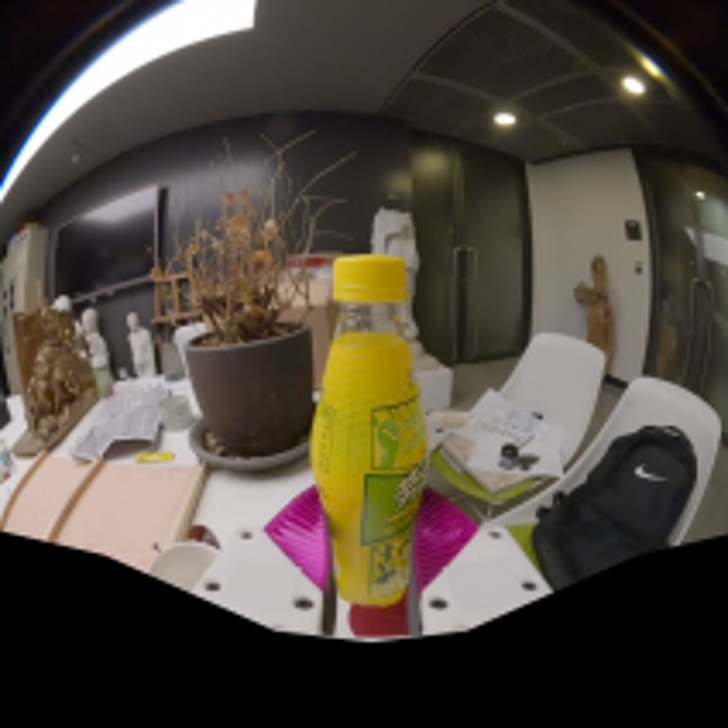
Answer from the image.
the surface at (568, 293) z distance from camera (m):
2.9
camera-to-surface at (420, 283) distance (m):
3.0
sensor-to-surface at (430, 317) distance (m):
3.1
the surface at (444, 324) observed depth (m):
3.2
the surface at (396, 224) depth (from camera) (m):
2.0
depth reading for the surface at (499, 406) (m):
1.1
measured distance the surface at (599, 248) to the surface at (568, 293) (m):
0.7
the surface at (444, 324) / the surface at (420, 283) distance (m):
0.5
